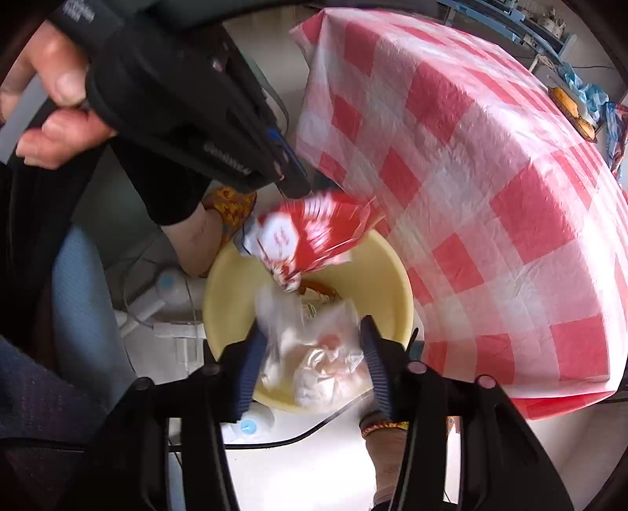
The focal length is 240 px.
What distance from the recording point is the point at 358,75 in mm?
143

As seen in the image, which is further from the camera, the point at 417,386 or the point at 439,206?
the point at 439,206

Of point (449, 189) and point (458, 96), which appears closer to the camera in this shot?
point (458, 96)

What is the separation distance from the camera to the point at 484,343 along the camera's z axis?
0.458 ft

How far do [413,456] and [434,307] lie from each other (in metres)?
0.176

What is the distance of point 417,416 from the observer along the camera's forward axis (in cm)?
5.4

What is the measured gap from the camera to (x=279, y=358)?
10.7 centimetres

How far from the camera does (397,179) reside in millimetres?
174

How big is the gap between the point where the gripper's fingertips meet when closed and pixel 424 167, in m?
0.123

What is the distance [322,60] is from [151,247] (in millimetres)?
494

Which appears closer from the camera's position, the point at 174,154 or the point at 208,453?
the point at 208,453

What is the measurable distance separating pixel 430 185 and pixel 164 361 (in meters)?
0.487

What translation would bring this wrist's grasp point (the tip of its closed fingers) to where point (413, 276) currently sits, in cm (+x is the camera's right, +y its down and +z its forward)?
(9.2, -2.5, 8.4)

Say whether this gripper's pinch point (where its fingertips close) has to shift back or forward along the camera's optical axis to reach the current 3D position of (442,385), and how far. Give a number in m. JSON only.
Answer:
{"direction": "back", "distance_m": 0.065}

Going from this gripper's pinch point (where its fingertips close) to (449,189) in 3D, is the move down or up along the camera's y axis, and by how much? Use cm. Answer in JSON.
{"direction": "up", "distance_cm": 8.2}

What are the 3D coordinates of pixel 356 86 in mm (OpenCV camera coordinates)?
(34, -142, 154)

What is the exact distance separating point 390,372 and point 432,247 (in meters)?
0.120

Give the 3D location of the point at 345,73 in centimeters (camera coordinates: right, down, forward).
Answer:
(2.6, -15.9, 15.5)

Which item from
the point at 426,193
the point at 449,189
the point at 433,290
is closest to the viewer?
the point at 449,189

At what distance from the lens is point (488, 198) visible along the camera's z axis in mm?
99

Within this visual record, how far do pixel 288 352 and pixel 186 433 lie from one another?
65mm

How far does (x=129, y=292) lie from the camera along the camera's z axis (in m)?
0.412

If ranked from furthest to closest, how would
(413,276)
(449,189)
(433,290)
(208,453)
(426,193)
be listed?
(413,276)
(433,290)
(426,193)
(449,189)
(208,453)

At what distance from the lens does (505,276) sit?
0.106 metres

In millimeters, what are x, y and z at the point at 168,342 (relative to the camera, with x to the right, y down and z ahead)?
(-273, 148, 380)

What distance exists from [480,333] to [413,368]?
0.360 ft

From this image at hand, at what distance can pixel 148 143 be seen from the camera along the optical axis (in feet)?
0.197
